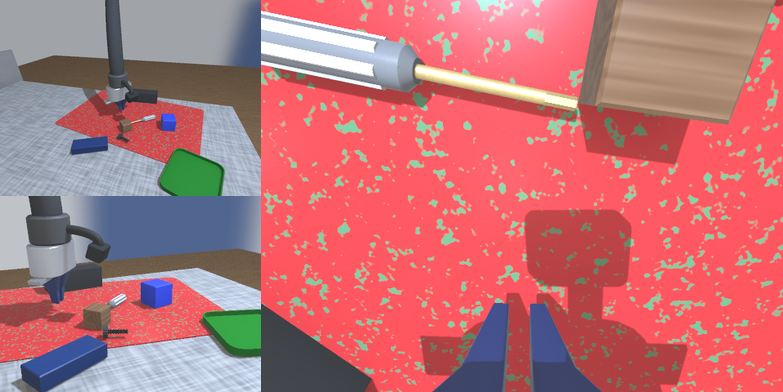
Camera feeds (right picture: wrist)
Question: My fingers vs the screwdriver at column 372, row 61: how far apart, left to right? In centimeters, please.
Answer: left: 4.1 cm

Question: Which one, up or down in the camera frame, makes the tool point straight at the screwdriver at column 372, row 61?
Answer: up

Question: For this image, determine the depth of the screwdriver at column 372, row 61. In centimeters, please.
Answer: around 7.8 cm

